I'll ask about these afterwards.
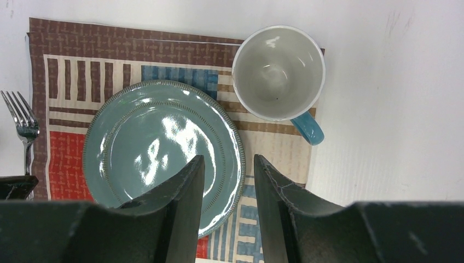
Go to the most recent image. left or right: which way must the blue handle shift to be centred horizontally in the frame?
left
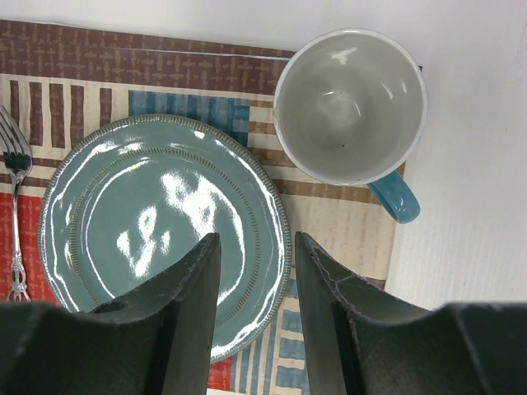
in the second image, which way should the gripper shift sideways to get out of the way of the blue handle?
left
